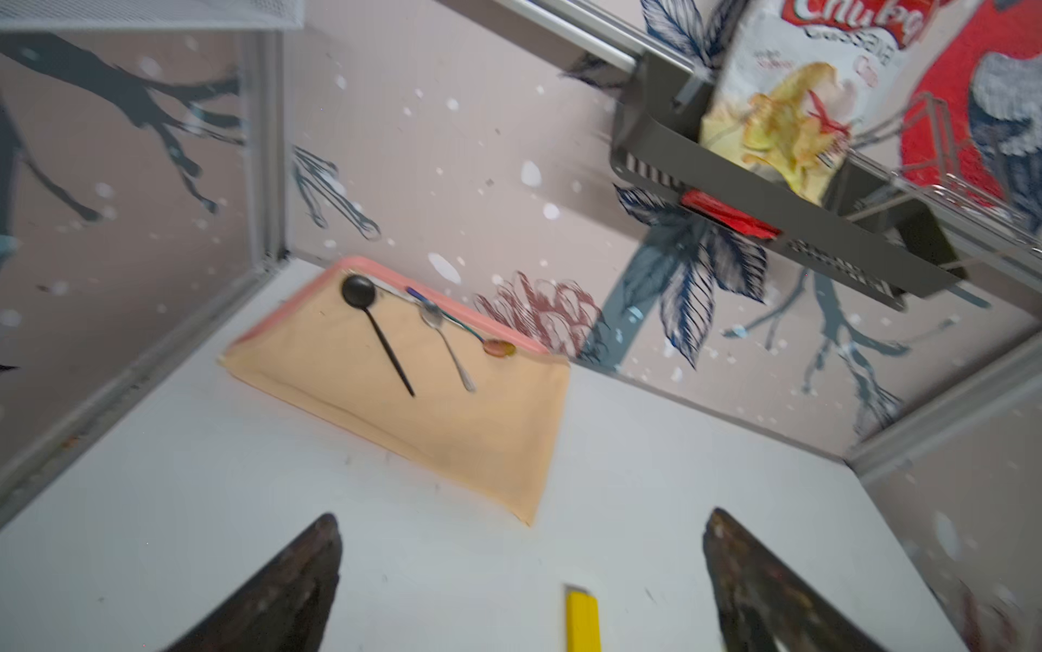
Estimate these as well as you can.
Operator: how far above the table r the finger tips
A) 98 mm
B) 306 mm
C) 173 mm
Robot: B
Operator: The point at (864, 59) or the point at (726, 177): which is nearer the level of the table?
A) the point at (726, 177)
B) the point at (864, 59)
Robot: A
